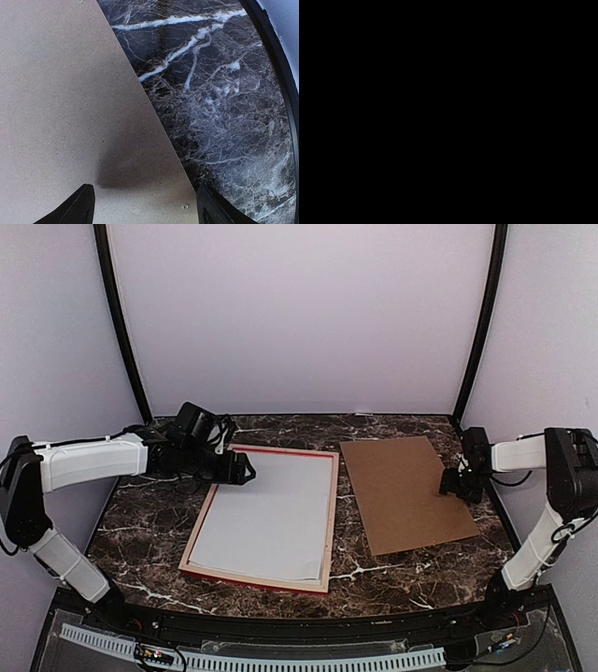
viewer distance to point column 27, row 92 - 0.110 m.
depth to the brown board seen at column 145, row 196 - 0.104 m.
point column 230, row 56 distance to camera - 0.098 m.
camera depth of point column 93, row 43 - 0.105 m.
